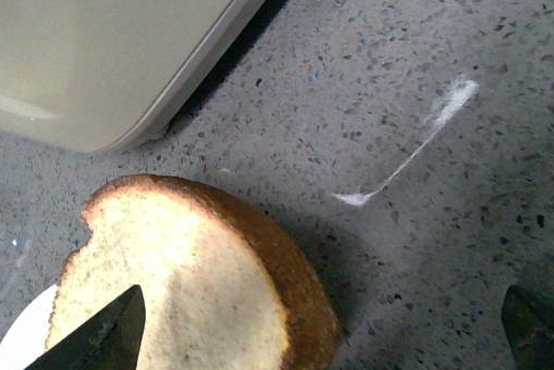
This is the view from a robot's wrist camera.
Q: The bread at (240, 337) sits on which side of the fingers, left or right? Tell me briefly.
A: Easy: left.
